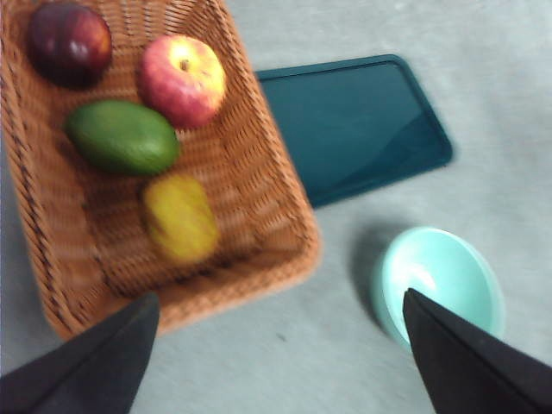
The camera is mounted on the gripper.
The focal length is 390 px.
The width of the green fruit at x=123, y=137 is 5.6 centimetres.
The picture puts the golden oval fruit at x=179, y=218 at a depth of 29.0 centimetres.
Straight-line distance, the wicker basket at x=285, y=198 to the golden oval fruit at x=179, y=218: 8.8 centimetres.
